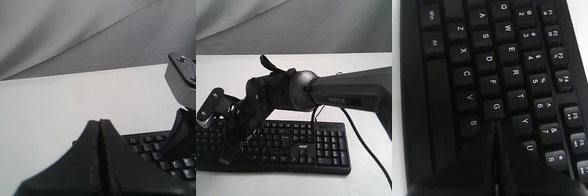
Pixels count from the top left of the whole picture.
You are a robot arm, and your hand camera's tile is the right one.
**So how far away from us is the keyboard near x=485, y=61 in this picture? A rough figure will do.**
I'd say 16 centimetres.

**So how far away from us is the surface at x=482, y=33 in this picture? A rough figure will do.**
I'd say 16 centimetres.

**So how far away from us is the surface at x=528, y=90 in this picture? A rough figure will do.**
I'd say 15 centimetres.

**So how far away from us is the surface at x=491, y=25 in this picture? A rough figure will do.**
I'd say 16 centimetres.

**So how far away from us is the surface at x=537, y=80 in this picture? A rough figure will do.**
I'd say 15 centimetres.

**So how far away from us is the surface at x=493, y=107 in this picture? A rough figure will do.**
I'd say 15 centimetres.

